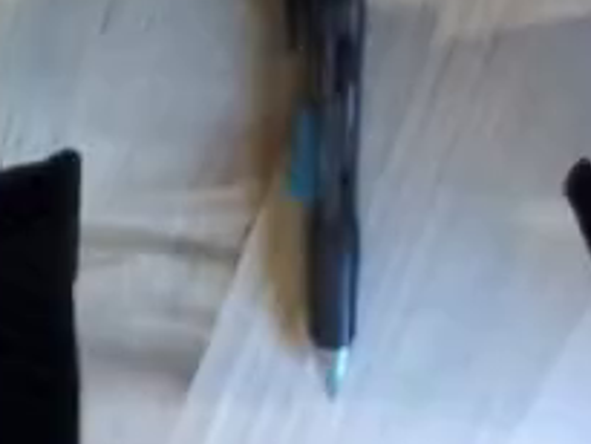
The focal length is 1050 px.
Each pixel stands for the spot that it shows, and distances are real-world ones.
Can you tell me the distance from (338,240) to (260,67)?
45mm

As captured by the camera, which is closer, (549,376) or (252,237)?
(252,237)

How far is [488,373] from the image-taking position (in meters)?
0.290

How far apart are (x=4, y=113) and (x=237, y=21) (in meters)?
0.053

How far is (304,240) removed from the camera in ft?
0.831

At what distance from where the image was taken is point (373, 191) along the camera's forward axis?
0.253 meters

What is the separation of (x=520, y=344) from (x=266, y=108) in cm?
10.0

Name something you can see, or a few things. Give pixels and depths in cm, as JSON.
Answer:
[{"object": "pen", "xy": [330, 67], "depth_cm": 22.6}]

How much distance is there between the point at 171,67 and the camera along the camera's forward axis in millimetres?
222

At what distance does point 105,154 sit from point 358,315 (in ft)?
0.259

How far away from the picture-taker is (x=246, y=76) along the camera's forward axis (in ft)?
0.750

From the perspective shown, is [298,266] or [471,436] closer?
[298,266]

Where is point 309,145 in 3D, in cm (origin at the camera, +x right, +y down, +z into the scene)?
(0.3, -1.7, 23.7)

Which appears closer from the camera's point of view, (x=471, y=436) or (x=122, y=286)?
(x=122, y=286)

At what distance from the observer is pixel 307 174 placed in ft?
0.790

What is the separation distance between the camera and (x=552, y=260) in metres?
0.278

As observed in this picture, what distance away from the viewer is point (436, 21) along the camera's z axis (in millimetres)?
236

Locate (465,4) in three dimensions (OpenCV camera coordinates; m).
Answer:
(0.036, -0.047, 0.235)
